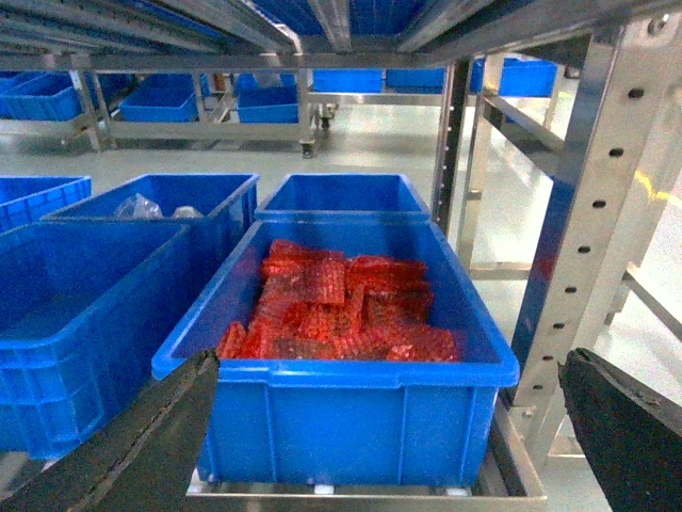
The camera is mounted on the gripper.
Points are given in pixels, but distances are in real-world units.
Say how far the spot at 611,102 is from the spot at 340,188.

930 mm

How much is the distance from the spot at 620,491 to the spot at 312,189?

1207 mm

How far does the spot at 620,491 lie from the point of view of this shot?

83 mm

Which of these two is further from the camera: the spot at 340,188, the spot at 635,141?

the spot at 340,188

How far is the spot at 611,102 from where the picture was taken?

357 mm

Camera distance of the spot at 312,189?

1250 mm

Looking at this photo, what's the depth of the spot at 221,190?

1256 mm

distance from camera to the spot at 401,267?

754 mm

